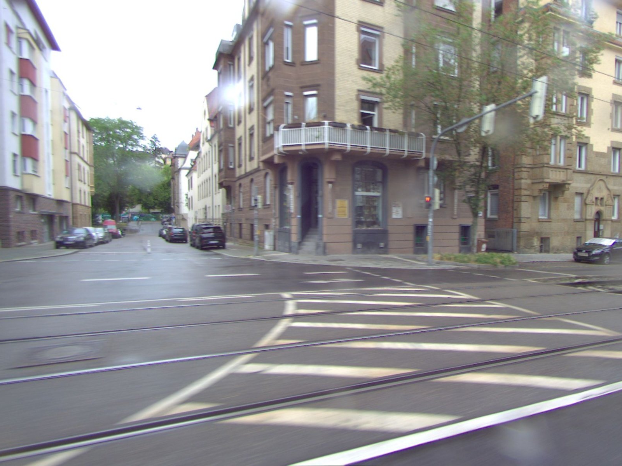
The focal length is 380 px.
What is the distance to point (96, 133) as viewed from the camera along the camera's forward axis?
254ft

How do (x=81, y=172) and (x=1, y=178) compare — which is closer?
(x=1, y=178)

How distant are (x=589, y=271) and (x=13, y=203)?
34637 mm

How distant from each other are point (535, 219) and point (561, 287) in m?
17.1

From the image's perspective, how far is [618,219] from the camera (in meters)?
28.1

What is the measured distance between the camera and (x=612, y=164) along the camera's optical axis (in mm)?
28075

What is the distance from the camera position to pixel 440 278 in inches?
442

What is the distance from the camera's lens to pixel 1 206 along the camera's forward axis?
89.3 ft

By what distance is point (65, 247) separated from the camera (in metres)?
20.7

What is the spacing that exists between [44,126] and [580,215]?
1884 inches

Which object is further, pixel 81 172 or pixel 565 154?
pixel 81 172

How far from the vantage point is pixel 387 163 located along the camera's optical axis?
1989cm

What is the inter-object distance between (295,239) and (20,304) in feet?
41.1

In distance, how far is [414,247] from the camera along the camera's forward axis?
816 inches

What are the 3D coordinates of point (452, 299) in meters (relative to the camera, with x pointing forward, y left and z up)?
(7.84, -2.97, -1.34)

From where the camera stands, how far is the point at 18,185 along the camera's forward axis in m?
30.2

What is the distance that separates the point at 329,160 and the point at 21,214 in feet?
84.0

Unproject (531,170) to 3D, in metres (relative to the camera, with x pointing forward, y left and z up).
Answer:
(23.87, -14.26, 3.90)

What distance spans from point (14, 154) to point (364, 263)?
29.0 meters

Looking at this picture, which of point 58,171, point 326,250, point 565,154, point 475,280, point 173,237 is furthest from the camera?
point 58,171

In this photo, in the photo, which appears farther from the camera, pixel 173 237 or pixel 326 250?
pixel 173 237

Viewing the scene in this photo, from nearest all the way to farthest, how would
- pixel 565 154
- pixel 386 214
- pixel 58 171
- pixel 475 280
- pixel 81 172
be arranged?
pixel 475 280, pixel 386 214, pixel 565 154, pixel 58 171, pixel 81 172

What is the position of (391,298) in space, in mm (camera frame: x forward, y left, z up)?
(7770, -1663, -1296)
